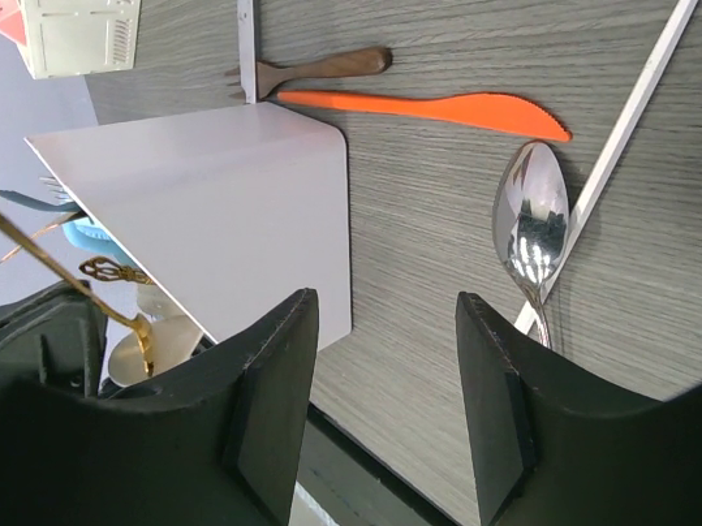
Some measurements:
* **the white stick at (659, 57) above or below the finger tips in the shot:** above
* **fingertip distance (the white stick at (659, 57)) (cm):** 11
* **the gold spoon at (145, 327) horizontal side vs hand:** left
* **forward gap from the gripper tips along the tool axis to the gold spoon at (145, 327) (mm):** 77
